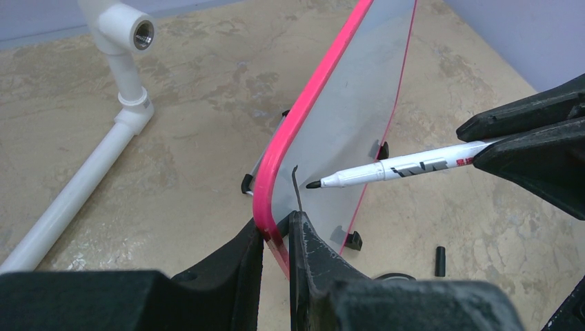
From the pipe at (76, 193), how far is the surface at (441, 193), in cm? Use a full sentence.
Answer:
From the pipe at (76, 193) to the surface at (441, 193) it is 48.8cm.
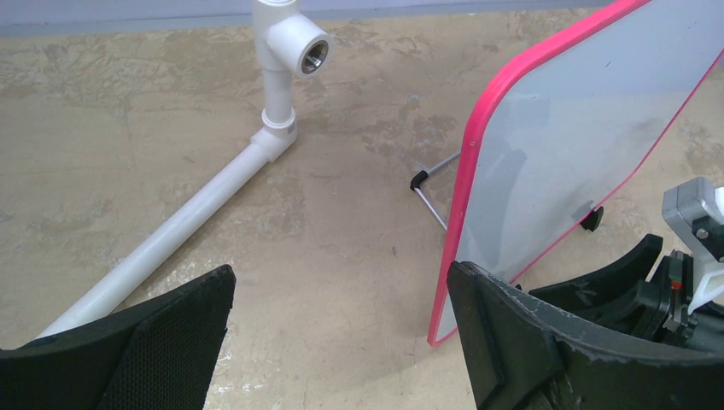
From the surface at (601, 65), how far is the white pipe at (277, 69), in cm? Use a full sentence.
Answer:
From the surface at (601, 65) to the white pipe at (277, 69) it is 22.7cm.
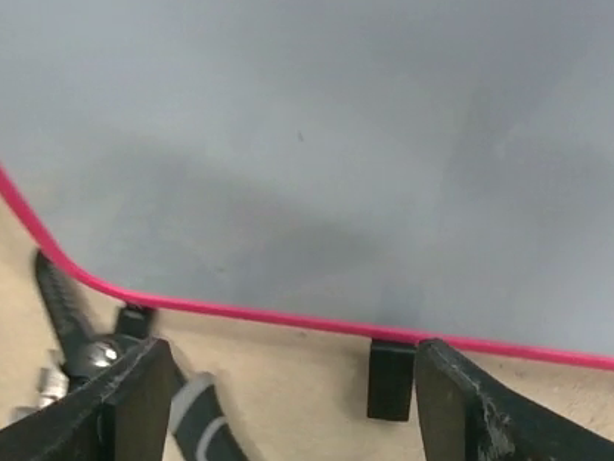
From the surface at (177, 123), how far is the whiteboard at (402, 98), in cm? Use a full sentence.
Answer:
From the surface at (177, 123) to the whiteboard at (402, 98) it is 4.6cm.
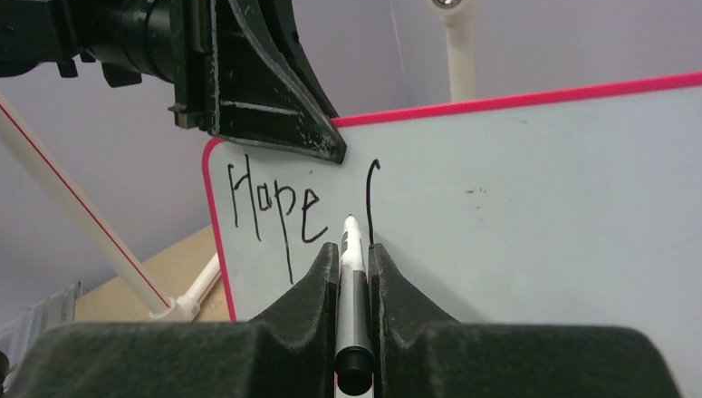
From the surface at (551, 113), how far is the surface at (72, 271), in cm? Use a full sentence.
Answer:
From the surface at (551, 113) to the surface at (72, 271) it is 76.7cm.
